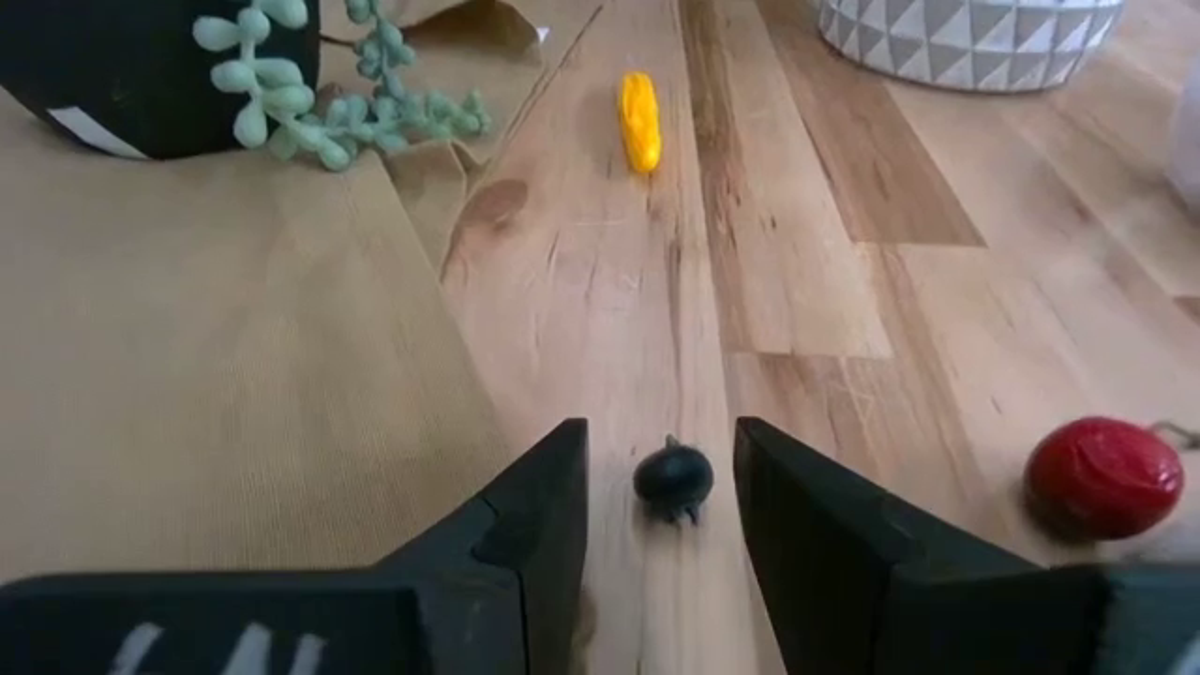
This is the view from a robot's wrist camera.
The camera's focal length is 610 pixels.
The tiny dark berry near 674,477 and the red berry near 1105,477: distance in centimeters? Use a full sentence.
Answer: The vector from the tiny dark berry near 674,477 to the red berry near 1105,477 has a length of 7.7 centimeters.
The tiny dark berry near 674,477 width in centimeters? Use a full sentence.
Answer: The tiny dark berry near 674,477 has a width of 1.4 centimeters.
